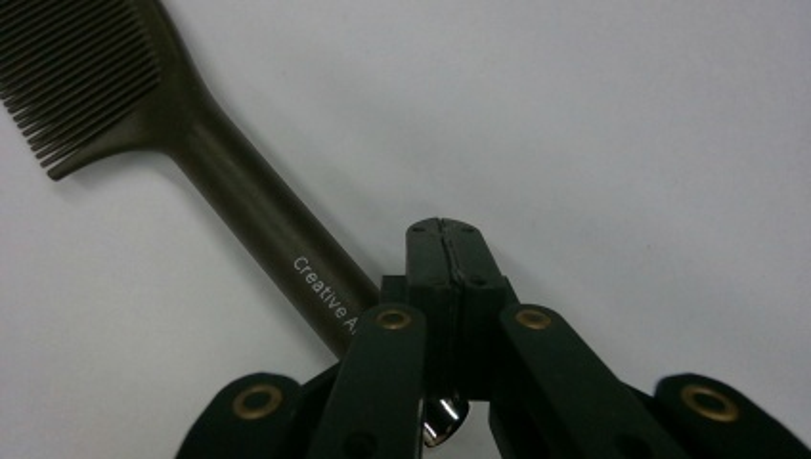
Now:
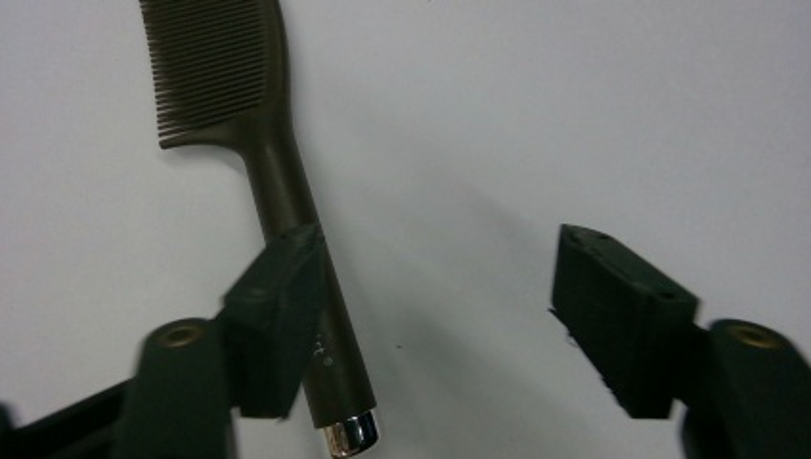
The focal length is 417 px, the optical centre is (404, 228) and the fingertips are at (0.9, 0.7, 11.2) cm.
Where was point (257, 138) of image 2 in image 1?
[177, 121]
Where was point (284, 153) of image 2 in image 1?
[217, 128]
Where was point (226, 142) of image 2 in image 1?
[137, 143]
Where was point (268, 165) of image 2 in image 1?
[206, 146]
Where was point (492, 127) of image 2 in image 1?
[485, 108]
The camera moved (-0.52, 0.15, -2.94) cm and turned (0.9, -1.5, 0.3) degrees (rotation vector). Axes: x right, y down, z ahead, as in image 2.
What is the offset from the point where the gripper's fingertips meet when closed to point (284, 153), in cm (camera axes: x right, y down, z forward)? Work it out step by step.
Match in image 1: (217, 128)
Lens distortion: small
Corrected for the turn = (217, 128) rotated by (-0.9, 1.5, -0.3) degrees = (230, 137)
Disparity in x = 230 - 284 = -54 px
Pixels from centre = 230 - 404 = -174 px
Depth = (focal length * move right - pixels from centre * move ahead) / disparity = (417 * (-0.52) - (-174) * (-2.94)) / (-54) = (-216.84 - 511.56) / (-54) = -728.4 / (-54) = 13.5 cm
Right of the camera = (x - centre x) * depth / focal length = (284 - 404) * 13.5 / 417 = -3.9 cm
Down from the camera = (y - centre y) * depth / focal length = (153 - 228) * 13.5 / 417 = -2.4 cm
Offset = (right, down, depth) - fingertips = (-3.9, -2.4, 13.5) - (0.9, 0.7, 11.2) = (-4.8, -3.1, 2.3) cm
Would closing now pinch that exact spot? no
